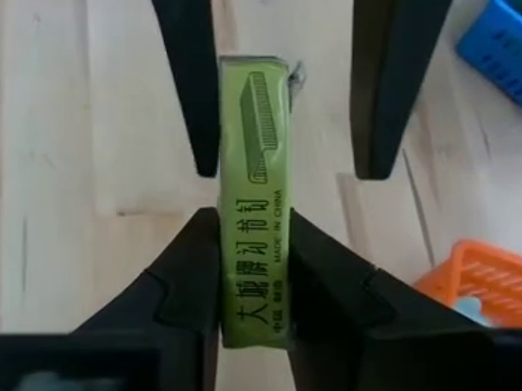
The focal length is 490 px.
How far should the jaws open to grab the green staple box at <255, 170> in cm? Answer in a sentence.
I'd say 1.2 centimeters.
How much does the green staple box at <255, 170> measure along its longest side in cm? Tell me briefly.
Looks like 5.0 centimeters.
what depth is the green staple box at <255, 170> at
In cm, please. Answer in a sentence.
The depth is 8.3 centimeters.
